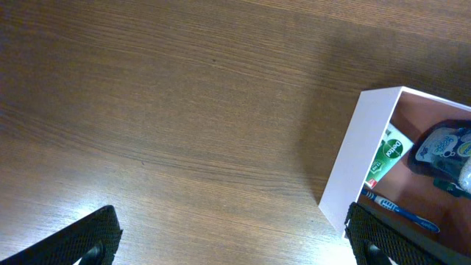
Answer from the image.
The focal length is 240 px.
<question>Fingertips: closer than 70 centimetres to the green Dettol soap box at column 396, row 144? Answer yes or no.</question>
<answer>yes</answer>
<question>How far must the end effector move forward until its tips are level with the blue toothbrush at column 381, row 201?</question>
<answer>Roughly 212 millimetres ahead of the tips.</answer>
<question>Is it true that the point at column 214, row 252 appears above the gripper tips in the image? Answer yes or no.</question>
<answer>No.</answer>
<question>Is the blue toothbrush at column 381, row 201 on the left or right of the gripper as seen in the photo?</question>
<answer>right</answer>
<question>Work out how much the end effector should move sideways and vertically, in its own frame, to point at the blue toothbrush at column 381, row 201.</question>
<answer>In gripper coordinates, pointing the fingers straight at the blue toothbrush at column 381, row 201 calls for a shift of 223 millimetres to the right and 183 millimetres down.</answer>
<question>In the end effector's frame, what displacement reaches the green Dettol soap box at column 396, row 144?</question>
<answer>You'd move 224 millimetres to the right, 88 millimetres down and 221 millimetres forward.</answer>
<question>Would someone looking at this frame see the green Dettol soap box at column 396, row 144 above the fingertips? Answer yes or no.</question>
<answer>Yes.</answer>
